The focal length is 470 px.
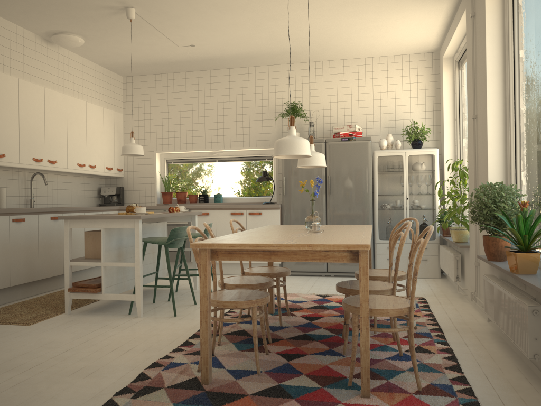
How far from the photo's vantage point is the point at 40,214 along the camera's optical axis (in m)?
5.02

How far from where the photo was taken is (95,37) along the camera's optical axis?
5.45m

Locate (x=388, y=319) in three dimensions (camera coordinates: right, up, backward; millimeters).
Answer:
(944, -963, -3762)

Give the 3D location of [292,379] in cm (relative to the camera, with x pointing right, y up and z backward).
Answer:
(12, -97, -252)

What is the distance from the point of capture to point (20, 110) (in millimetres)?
5046

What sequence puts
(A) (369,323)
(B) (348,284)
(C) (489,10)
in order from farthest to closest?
(C) (489,10), (B) (348,284), (A) (369,323)

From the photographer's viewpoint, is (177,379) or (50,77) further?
(50,77)

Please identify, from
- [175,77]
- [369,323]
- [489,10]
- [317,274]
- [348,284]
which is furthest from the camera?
[175,77]

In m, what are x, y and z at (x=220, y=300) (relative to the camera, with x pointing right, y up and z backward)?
(-0.28, -0.56, -2.62)

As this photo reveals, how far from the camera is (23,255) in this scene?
4756 mm

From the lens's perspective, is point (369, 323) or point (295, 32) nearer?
point (369, 323)

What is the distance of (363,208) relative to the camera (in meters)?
5.83

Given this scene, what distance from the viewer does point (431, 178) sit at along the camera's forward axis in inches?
225

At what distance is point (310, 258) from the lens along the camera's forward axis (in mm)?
2375

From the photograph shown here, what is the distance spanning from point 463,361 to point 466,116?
11.0ft

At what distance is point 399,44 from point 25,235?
15.8ft

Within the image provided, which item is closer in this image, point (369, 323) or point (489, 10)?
point (369, 323)

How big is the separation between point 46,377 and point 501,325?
271cm

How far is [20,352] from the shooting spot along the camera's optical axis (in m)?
3.06

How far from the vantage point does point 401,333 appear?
11.0ft

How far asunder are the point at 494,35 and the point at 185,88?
4.46 meters

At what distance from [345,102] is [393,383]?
4582 mm

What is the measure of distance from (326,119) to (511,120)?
3.17m
